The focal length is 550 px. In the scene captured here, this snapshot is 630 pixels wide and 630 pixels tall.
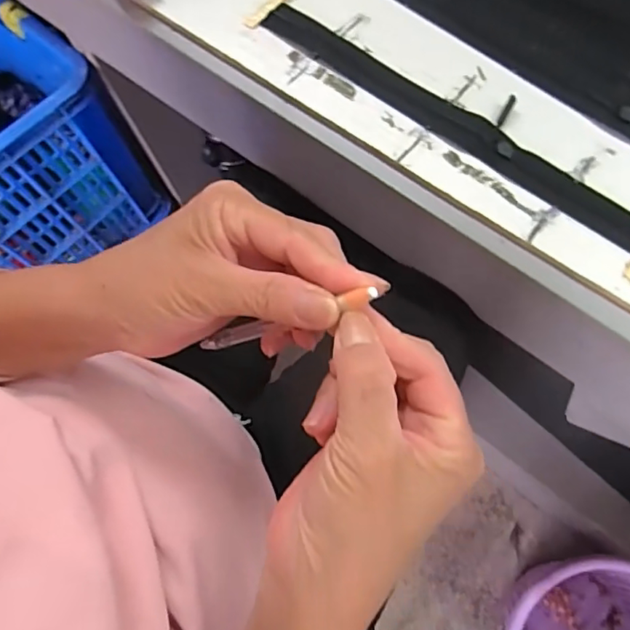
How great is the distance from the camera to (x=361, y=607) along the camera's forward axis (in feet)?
0.70

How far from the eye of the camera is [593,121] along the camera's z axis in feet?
1.28

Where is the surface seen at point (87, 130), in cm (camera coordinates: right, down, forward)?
(-28.2, -23.6, 70.7)

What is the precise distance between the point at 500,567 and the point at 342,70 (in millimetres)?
890

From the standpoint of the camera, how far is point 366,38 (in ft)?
1.45

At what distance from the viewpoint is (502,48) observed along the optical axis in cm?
42.4

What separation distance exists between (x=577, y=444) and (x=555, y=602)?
0.854 feet

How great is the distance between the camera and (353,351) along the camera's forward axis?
0.22 metres

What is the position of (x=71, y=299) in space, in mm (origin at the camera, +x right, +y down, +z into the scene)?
(-109, -9, 263)

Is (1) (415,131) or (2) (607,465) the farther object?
(2) (607,465)

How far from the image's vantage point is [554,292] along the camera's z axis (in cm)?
37.0

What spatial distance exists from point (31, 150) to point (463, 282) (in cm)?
52.6

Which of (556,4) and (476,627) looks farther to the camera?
(476,627)

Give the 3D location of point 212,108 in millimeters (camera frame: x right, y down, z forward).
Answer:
(-93, -194, 506)

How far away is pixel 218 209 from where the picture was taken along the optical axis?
25.4 cm

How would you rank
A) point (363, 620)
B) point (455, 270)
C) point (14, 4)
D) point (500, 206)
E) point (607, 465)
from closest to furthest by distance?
point (363, 620) < point (500, 206) < point (455, 270) < point (14, 4) < point (607, 465)

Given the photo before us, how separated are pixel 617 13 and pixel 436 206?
0.745ft

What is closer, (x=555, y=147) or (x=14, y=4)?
(x=555, y=147)

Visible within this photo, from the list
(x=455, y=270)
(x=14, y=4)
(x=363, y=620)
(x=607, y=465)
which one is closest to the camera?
(x=363, y=620)

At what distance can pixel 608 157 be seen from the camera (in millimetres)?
386

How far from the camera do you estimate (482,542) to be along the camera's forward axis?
3.254ft

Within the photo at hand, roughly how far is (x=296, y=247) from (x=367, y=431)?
85 millimetres

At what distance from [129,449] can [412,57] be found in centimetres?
35.1
